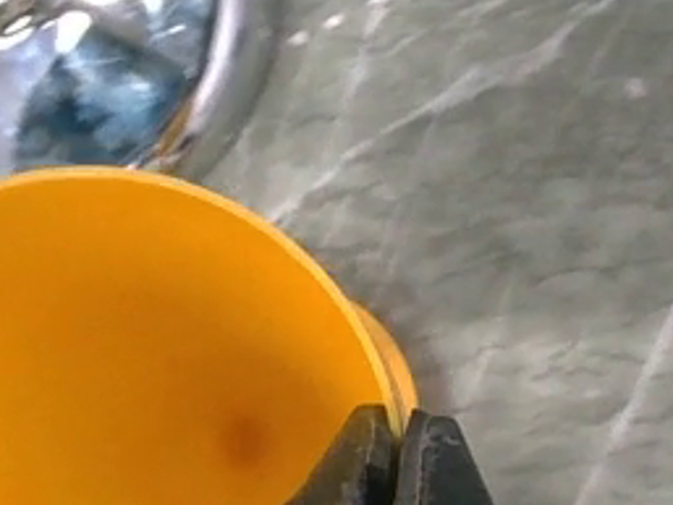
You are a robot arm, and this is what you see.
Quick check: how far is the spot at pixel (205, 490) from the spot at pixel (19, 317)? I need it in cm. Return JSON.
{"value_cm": 5.1}
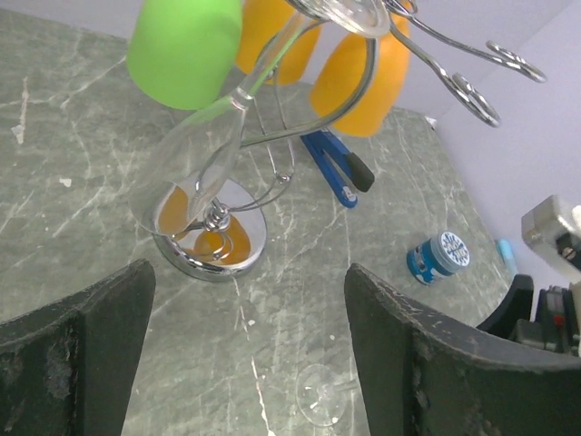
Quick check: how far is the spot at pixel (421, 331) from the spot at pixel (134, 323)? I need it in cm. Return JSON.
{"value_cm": 8.8}
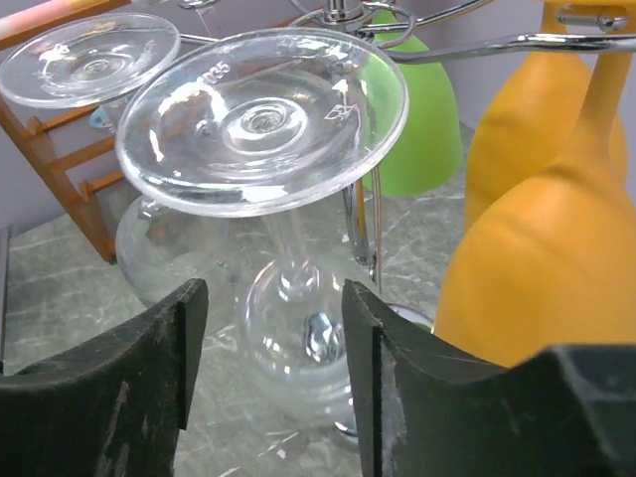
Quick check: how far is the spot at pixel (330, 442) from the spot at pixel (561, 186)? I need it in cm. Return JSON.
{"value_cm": 29.5}
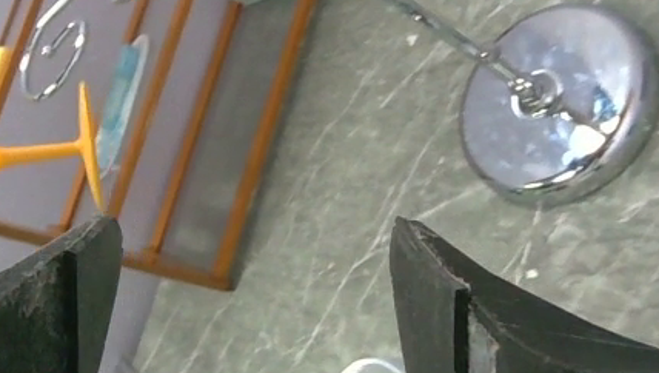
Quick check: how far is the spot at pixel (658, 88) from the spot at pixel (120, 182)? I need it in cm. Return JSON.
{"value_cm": 46.3}
